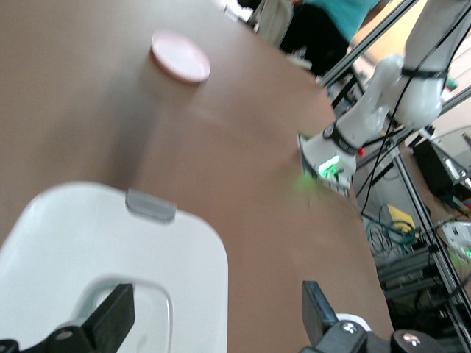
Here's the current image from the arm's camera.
Input: Would you say the box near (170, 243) is left or right of the gripper?
Output: left
Input: Compute the distance along the gripper's forward axis from the finger tips to the box. Measure in centimetres. Digits only.
Output: 18.6
